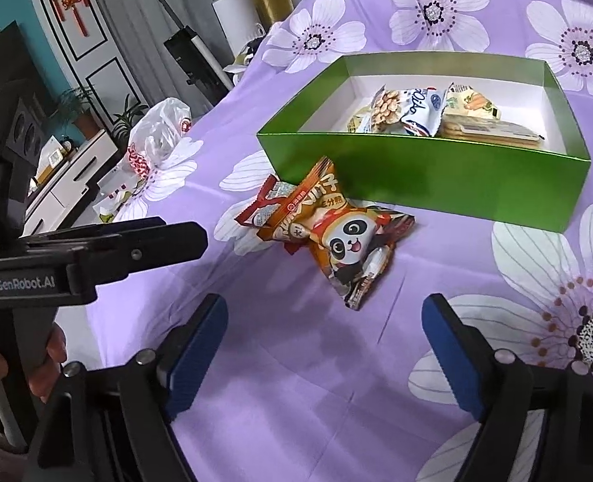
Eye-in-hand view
Question: So which is further, the white plastic bag at column 156, row 137 or the orange panda packet at column 350, row 242? Answer in a sentence.
Answer: Between the white plastic bag at column 156, row 137 and the orange panda packet at column 350, row 242, the one lying at greater depth is the white plastic bag.

Question: is the green box at column 420, row 177 nearer to camera compared to the red packet at column 265, row 204
Yes or no?
Answer: yes

Question: What is the depth value of the peanut pack at column 387, row 105, in cm? Roughly is fine. Answer in a sentence.
Answer: The picture puts the peanut pack at column 387, row 105 at a depth of 20 cm.

Question: nearer the camera? the vacuum at column 195, row 50 or point column 332, row 246
Answer in a sentence.
Answer: Of the vacuum at column 195, row 50 and point column 332, row 246, the camera is closer to point column 332, row 246.

